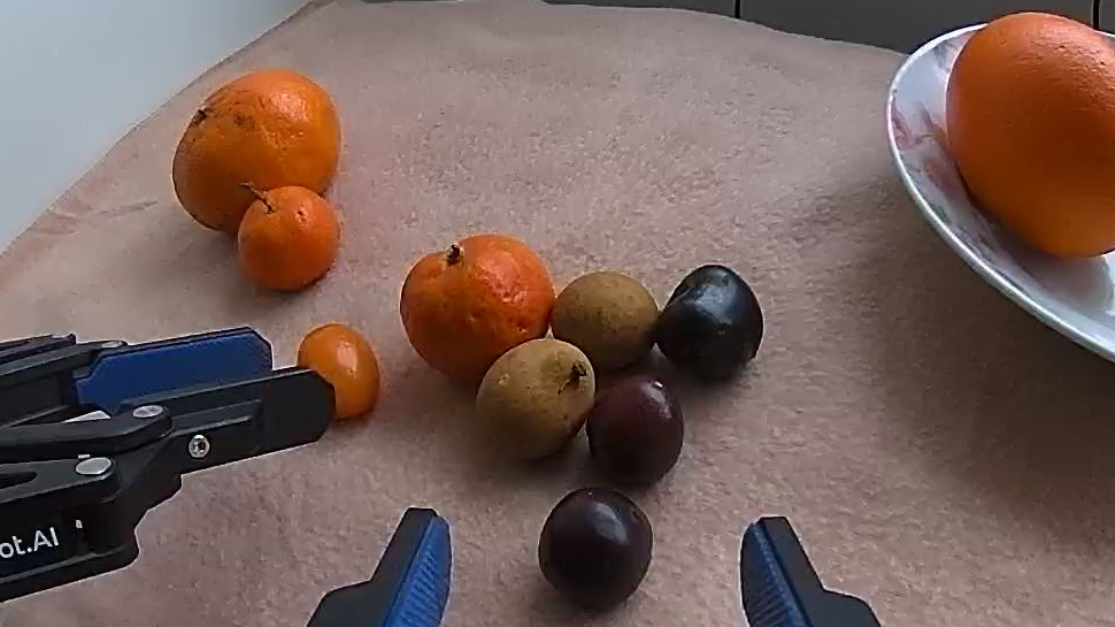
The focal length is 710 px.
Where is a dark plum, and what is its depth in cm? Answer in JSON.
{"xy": [593, 540], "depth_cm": 13.6}
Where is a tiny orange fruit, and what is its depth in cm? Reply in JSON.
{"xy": [286, 234], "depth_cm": 22.1}
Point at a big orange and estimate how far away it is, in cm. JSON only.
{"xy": [1059, 145], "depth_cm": 14.3}
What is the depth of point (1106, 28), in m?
0.298
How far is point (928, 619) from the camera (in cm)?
12.8
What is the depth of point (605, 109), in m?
0.263
